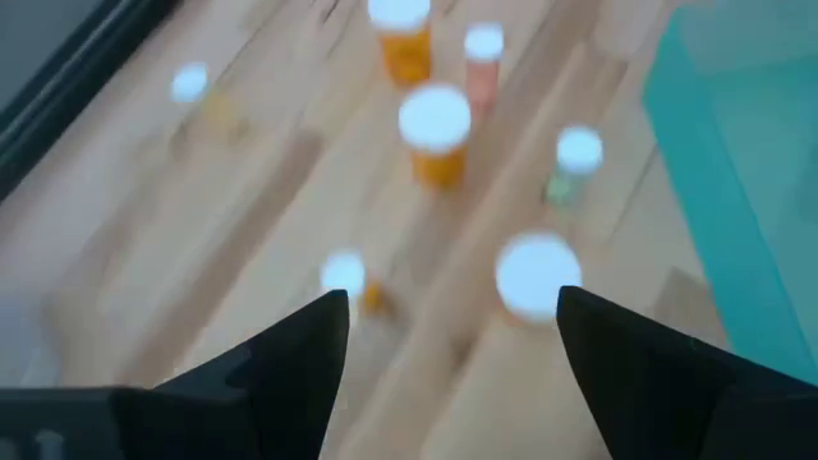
### What's the left-right separation from the fingertips to the white cap at 538,263?
Right by 5.8 centimeters

### How much further along its pointing direction must the tool tip go to reach the level of the white cap at 538,263?
11.1 centimeters

